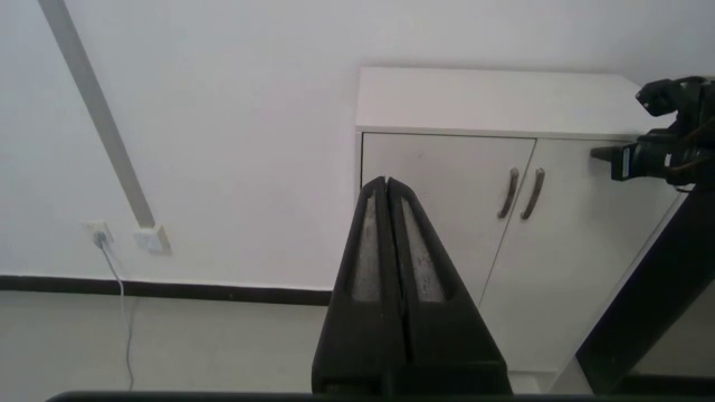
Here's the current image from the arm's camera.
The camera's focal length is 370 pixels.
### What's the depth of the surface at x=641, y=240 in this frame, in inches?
23.0 in

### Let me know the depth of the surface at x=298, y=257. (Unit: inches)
40.3 in

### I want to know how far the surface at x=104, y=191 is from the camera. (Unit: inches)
35.6 in

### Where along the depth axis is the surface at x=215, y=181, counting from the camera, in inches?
34.4 in

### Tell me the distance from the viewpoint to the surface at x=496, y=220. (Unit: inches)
22.6 in

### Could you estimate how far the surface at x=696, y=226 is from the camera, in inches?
25.8 in

